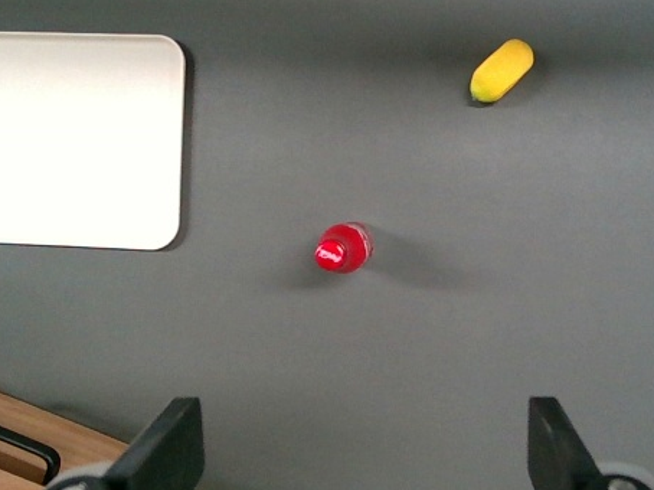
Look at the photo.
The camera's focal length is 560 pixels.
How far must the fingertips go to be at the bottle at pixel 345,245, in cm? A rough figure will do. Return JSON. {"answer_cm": 37}
